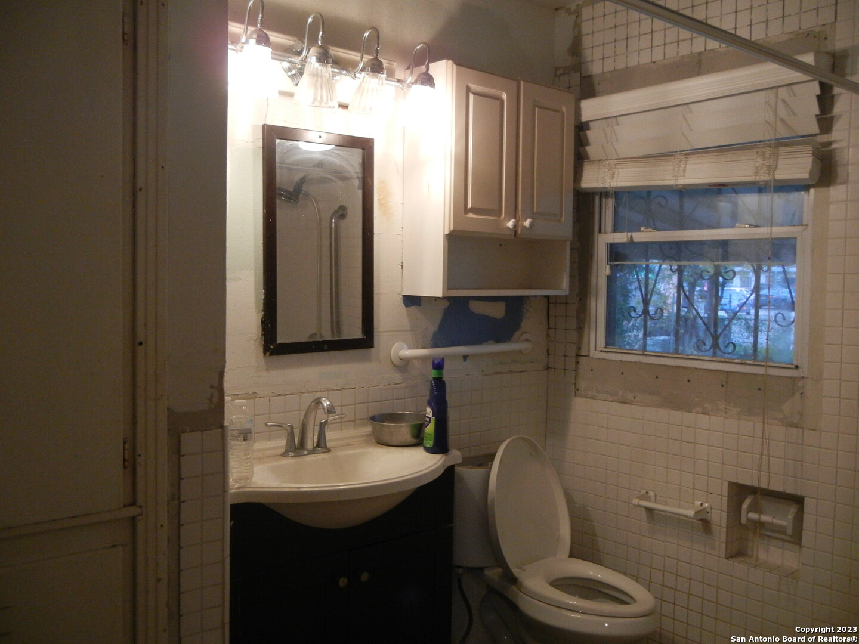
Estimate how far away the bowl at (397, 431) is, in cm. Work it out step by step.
Edges: (369, 421), (424, 421)
True size ~ 16.2 cm
Size in the image = 424 - 369 = 55 px
Focal length ~ 840 px
Depth = focal length * true size / size in the image = 840 * 16.2 / 55 = 247.4 cm
